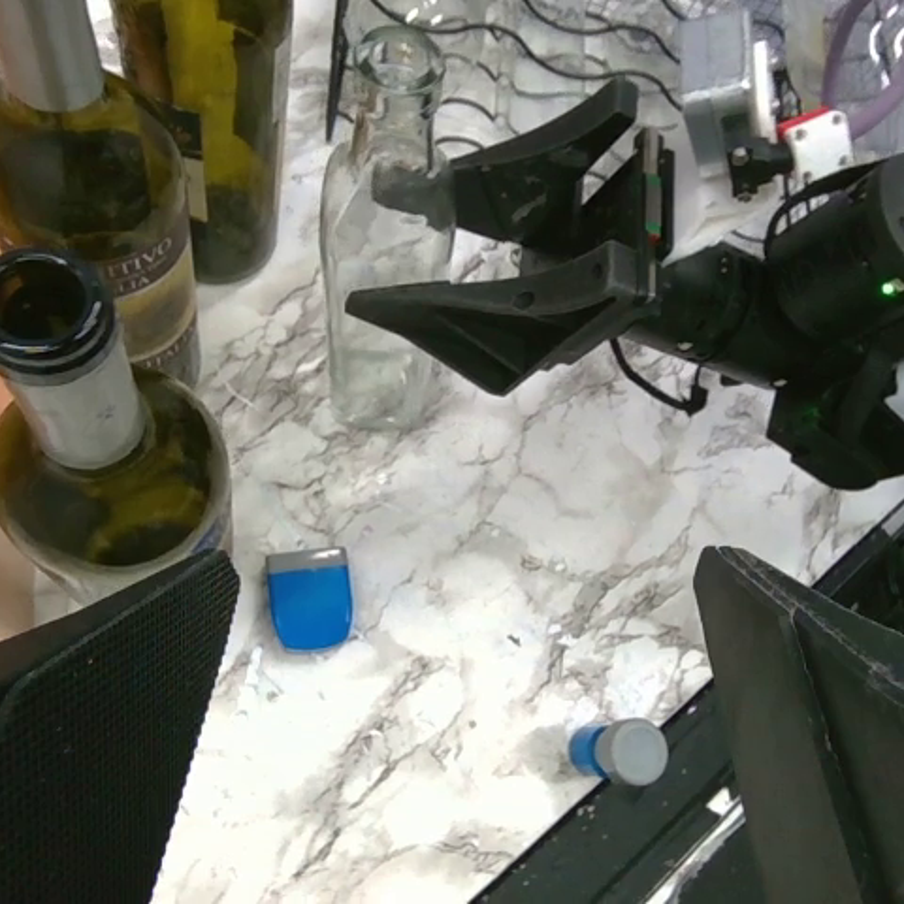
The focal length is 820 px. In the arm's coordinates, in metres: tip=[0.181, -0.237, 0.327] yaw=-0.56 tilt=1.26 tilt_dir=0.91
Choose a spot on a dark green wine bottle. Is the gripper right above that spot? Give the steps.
Dark green wine bottle: pixel (72, 161)
Going straight down, the gripper lands at: (314, 707)
Gap right in the picture ≈ -0.109 m
Gap up in the picture ≈ 0.159 m
Picture right, in the arm's axes = (cos(yaw), sin(yaw)) = (cos(-0.56), sin(-0.56)) = (0.847, -0.531)
Picture up, in the arm's axes = (-sin(yaw), cos(yaw)) = (0.531, 0.847)
Move = gap right * picture right + gap up * picture up = -0.109 * (0.847, -0.531) + 0.159 * (0.531, 0.847) = (-0.008, 0.193) m
Target = tip + move = (0.181, -0.237) + (-0.008, 0.193) = (0.173, -0.044) m
Length of the move = sqrt((-0.008)^2 + 0.193^2) = 0.193 m
Lined up (within 0.02 m)? 0.193 >= 0.02, so no
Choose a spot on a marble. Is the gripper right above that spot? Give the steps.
Marble: pixel (528, 516)
Going straight down, the gripper lands at: (314, 707)
Gap right in the picture ≈ 0.121 m
Gap up in the picture ≈ 0.115 m
Picture right, in the arm's axes = (cos(yaw), sin(yaw)) = (cos(-0.56), sin(-0.56)) = (0.847, -0.531)
Picture up, in the arm's axes = (-sin(yaw), cos(yaw)) = (0.531, 0.847)
Move = gap right * picture right + gap up * picture up = 0.121 * (0.847, -0.531) + 0.115 * (0.531, 0.847) = (0.164, 0.033) m
Target = tip + move = (0.181, -0.237) + (0.164, 0.033) = (0.345, -0.204) m
Length of the move = sqrt(0.164^2 + 0.033^2) = 0.167 m
Lined up (within 0.02 m)? 0.167 >= 0.02, so no
